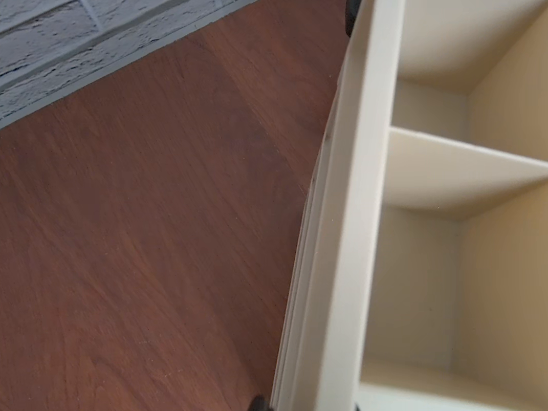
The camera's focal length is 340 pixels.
### The gripper needs to line up with the organizer at <545, 299>; what side-to-side move does that take?
A: 71 mm to the left B: 71 mm to the right
B: 71 mm to the right

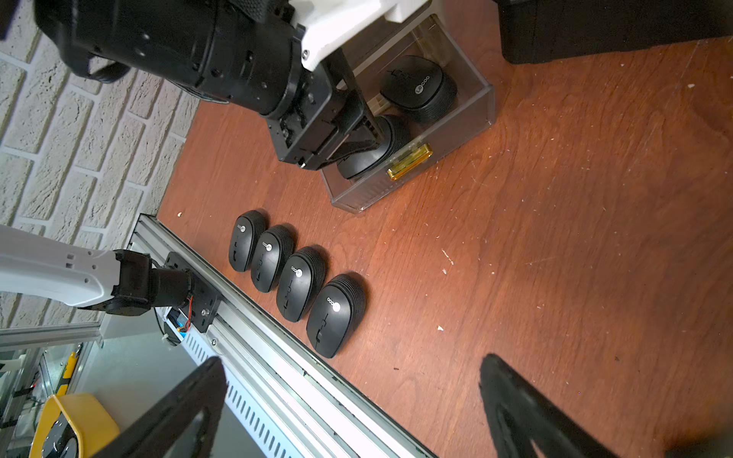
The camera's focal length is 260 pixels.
### The gripper needs to line up with the gold handle at <416, 158>; what side-to-side move does that take?
A: 62 mm to the left B: 62 mm to the right
B: 62 mm to the right

